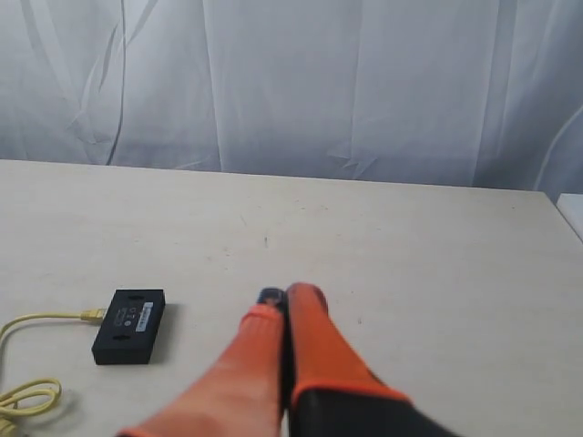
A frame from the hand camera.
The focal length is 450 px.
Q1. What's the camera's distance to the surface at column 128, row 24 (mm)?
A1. The depth is 722 mm.

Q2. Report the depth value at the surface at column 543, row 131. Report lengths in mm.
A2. That's 768 mm.

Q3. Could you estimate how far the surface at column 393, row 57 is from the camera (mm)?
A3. The camera is 716 mm from the surface at column 393, row 57.

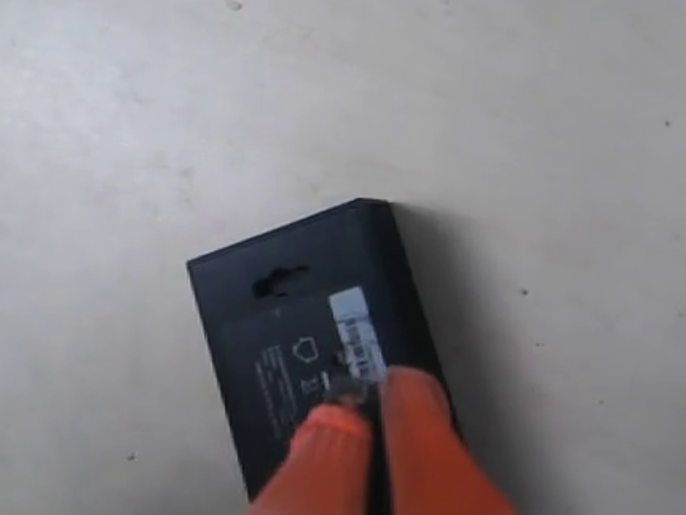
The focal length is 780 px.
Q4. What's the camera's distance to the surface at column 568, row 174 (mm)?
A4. The depth is 194 mm.

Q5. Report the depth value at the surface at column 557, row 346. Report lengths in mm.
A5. That's 196 mm.

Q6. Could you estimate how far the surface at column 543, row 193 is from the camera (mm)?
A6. The camera is 197 mm from the surface at column 543, row 193.

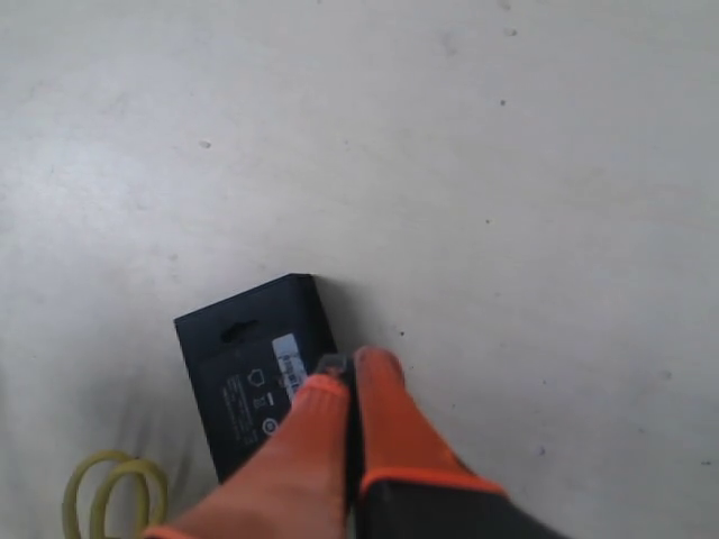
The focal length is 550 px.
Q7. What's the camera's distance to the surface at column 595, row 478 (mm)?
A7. The depth is 192 mm.

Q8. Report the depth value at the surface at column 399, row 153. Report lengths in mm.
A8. That's 219 mm.

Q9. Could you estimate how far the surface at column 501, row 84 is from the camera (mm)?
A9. The camera is 211 mm from the surface at column 501, row 84.

